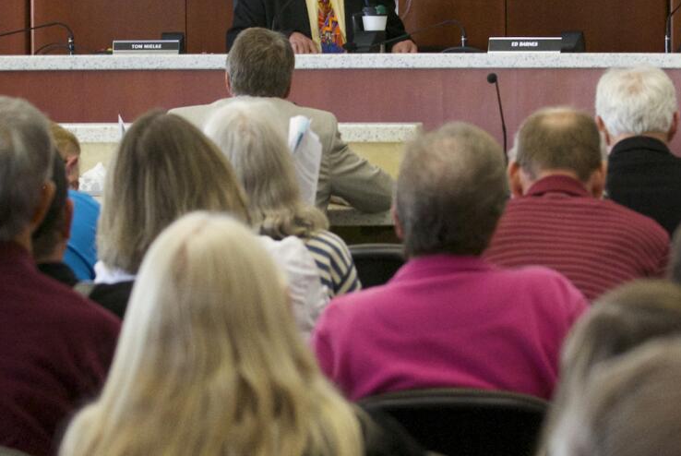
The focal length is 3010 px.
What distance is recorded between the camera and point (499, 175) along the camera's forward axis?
482 cm

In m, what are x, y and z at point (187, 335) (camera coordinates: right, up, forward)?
(-0.16, -0.11, 3.14)

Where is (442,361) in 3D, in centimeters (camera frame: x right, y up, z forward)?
(15, -19, 432)

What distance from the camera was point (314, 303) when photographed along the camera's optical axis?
546cm

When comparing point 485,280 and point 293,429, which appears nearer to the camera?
point 293,429

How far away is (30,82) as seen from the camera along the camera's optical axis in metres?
11.6

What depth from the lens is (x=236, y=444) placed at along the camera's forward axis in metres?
3.10

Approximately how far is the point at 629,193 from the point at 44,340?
313 centimetres

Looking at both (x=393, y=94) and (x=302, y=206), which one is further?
(x=393, y=94)

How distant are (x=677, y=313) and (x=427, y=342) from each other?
1.50 meters

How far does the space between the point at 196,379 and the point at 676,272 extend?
2.13 feet

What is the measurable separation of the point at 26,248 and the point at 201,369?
4.90 feet

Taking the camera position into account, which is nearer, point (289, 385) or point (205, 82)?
point (289, 385)

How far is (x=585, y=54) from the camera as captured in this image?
36.2ft

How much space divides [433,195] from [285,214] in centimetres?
113

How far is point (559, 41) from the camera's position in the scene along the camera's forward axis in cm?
1135

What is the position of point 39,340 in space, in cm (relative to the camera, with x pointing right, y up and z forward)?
(-41, -15, 410)

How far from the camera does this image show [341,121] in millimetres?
11476

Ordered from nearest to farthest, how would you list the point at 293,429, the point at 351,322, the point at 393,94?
the point at 293,429, the point at 351,322, the point at 393,94

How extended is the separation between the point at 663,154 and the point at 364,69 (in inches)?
165

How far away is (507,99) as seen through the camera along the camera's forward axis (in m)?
11.2

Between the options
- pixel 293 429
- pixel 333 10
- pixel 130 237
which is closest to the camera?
pixel 293 429

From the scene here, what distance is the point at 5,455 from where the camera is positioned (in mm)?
3483
